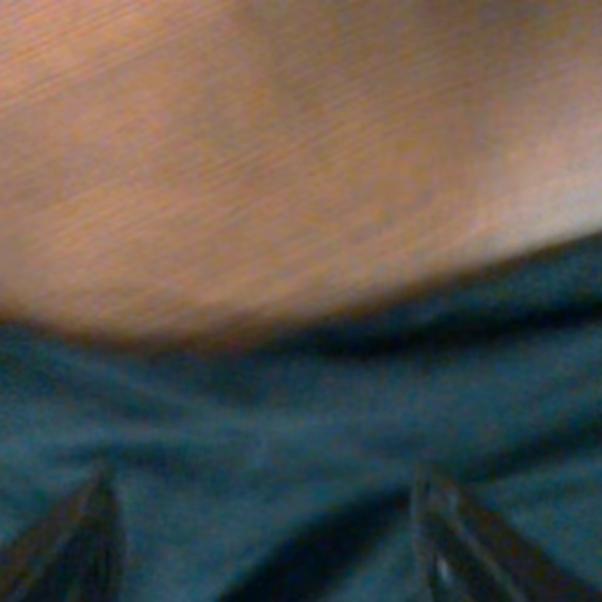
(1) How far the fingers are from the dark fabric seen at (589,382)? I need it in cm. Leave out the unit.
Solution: 15.6
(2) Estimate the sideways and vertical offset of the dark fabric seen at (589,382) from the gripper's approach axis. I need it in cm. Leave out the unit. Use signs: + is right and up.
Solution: (11.7, -4.2)
